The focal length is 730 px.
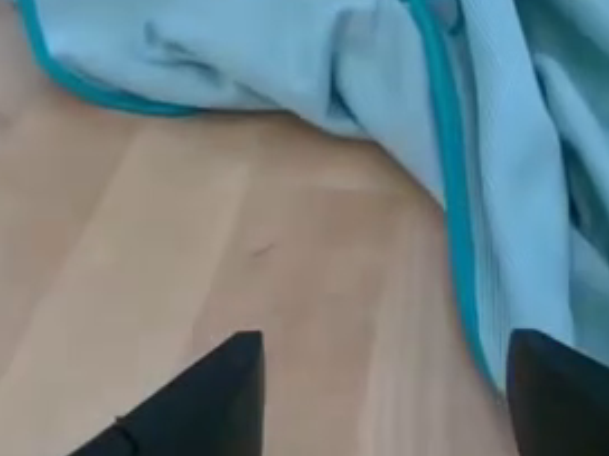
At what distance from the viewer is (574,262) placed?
18.1 centimetres

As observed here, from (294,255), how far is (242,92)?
0.067 metres

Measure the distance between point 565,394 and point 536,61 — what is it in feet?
0.539

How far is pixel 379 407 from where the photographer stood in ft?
0.569

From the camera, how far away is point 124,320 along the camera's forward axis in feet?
0.652

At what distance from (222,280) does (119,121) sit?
0.085 meters

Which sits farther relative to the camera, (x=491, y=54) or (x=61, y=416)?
(x=491, y=54)

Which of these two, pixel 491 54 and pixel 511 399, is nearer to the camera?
pixel 511 399

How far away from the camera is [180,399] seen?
3.18 inches

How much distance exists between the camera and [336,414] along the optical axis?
0.174 metres

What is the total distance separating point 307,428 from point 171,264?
0.067 m

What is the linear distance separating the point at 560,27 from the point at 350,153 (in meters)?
0.079

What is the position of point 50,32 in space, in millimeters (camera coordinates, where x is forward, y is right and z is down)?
(276, -96, -74)

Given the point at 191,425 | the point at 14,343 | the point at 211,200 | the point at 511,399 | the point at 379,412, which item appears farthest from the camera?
the point at 211,200

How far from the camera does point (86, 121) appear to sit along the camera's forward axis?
259mm

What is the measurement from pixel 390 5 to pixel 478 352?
0.121 meters

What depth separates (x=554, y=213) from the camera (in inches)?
7.10

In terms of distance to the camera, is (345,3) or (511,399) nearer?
(511,399)

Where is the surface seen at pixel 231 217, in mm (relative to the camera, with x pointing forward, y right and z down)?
(221, -22, -3)

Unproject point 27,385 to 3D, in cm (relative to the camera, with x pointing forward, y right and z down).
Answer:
(18.7, -7.1, 4.1)

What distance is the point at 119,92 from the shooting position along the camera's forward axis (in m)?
0.262

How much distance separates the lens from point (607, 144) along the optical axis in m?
0.197

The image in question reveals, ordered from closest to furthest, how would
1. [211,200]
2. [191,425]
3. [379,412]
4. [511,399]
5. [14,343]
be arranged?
[191,425] < [511,399] < [379,412] < [14,343] < [211,200]
